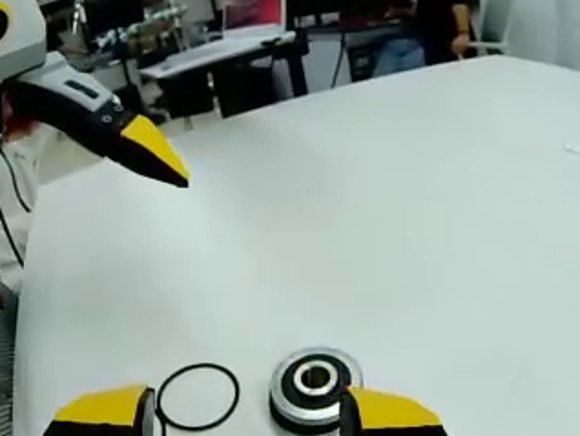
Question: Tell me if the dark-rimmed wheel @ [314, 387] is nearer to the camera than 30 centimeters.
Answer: yes

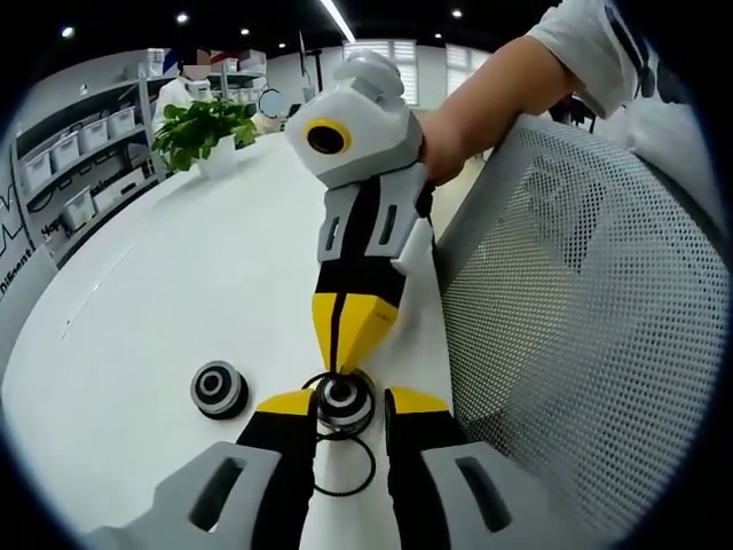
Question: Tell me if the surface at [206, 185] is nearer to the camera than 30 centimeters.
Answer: no

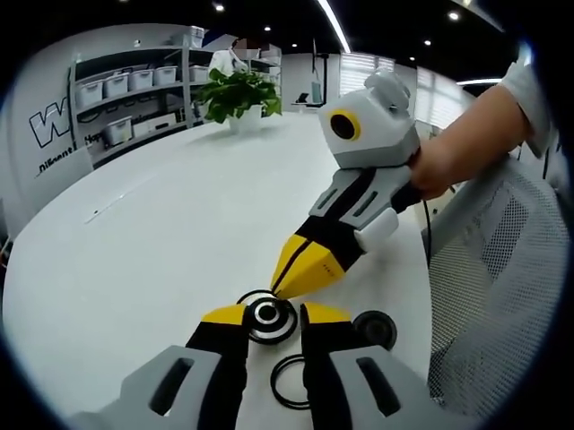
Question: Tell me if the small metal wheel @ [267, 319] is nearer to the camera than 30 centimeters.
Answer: yes

